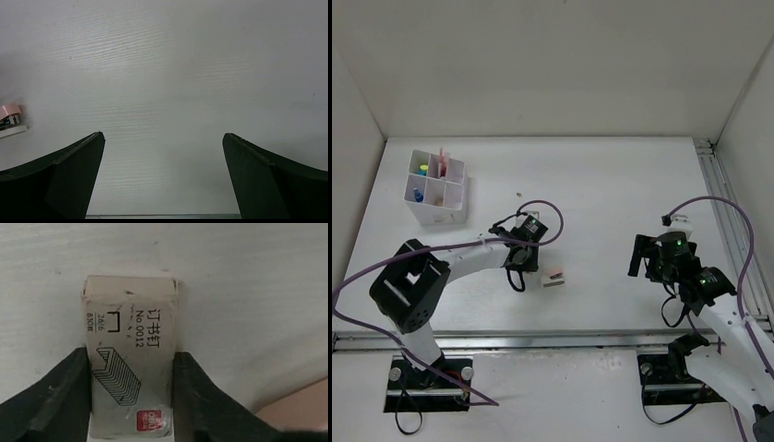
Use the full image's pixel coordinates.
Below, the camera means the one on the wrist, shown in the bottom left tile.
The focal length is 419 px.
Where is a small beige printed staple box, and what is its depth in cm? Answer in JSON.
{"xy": [128, 315], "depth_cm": 12.7}
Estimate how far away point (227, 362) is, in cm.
15.3
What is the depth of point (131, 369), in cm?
13.4
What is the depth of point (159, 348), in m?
0.133
